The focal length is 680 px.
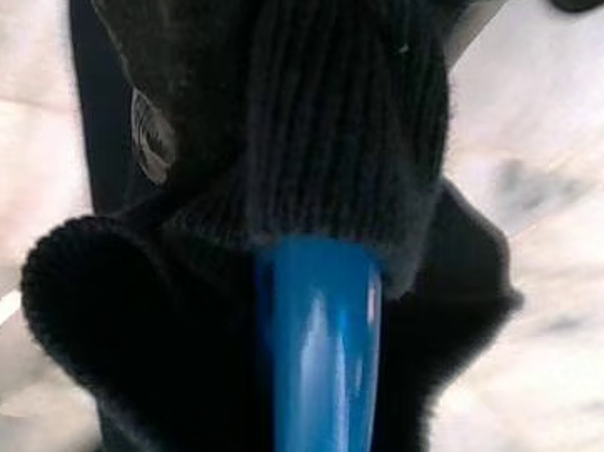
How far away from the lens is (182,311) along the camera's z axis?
0.07 m

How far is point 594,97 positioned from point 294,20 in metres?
0.84

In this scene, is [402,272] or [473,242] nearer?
[402,272]

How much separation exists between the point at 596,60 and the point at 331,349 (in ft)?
2.65

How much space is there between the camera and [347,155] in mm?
62

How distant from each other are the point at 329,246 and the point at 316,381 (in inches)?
0.54

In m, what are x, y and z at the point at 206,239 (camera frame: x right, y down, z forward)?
(-0.010, 0.001, 0.070)

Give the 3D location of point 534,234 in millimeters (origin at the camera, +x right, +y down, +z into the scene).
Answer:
(296, 9, 903)

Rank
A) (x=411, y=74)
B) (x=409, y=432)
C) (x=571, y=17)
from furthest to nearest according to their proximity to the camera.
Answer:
(x=571, y=17), (x=409, y=432), (x=411, y=74)

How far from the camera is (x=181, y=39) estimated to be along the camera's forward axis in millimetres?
61

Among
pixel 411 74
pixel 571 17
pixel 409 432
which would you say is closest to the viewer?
pixel 411 74

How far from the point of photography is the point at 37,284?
0.229 ft

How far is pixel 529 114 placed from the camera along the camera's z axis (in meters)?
0.83

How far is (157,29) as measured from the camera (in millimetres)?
61

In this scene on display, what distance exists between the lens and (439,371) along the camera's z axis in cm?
9.3

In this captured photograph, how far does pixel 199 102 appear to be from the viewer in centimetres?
6.7

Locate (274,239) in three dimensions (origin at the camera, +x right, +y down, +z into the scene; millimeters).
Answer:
(-3, 1, 63)

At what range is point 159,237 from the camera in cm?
7.3

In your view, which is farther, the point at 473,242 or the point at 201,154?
the point at 473,242

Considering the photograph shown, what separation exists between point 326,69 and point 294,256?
0.02m

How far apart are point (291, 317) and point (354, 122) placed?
19mm

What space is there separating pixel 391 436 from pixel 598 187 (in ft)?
2.94

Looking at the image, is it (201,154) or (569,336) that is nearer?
(201,154)
